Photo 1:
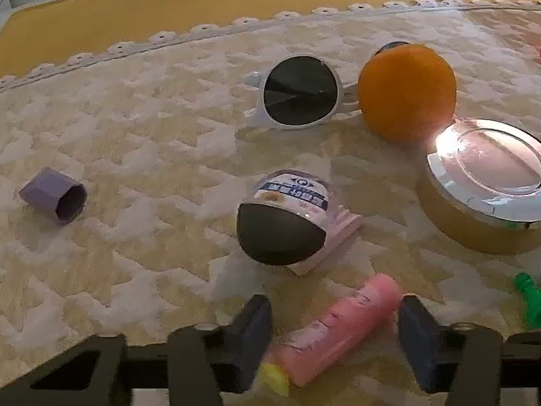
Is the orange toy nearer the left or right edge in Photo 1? Right
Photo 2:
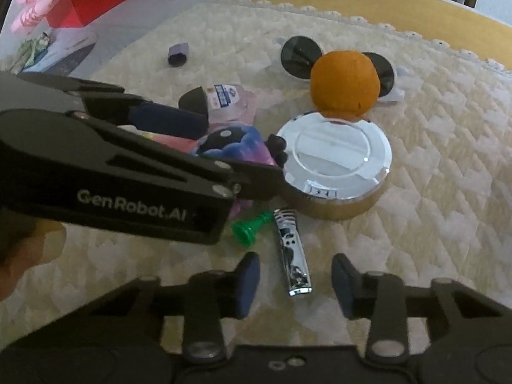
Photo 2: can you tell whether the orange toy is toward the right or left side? Right
